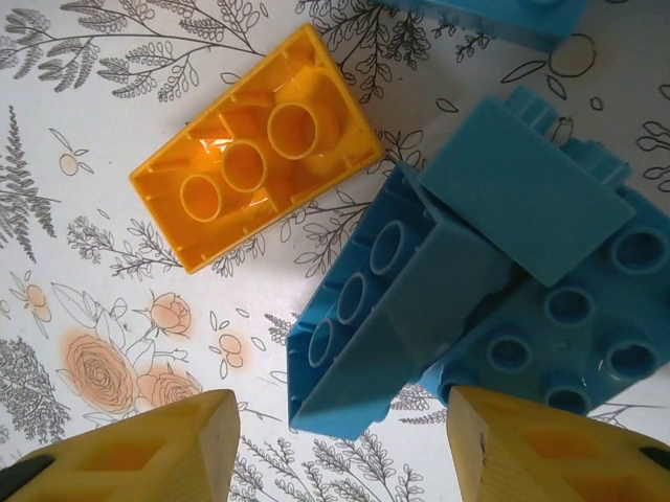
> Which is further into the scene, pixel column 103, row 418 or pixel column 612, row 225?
Pixel column 103, row 418
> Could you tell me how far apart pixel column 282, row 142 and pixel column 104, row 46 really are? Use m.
0.079 m
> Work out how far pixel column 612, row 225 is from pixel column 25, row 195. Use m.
0.193 m
